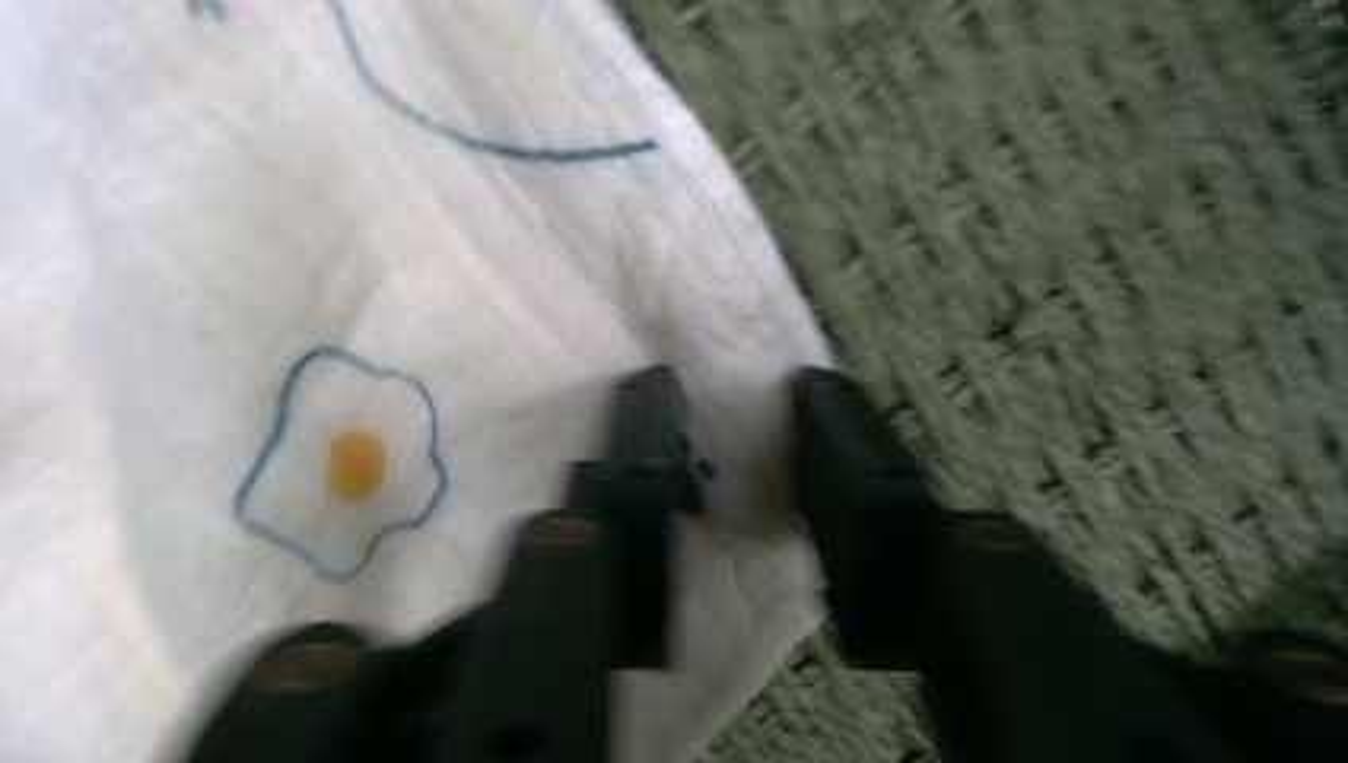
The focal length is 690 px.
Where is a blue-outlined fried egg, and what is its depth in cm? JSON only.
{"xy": [341, 462], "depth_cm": 9.8}
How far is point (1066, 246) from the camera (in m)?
0.116
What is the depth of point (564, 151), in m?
0.089
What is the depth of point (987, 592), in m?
0.062
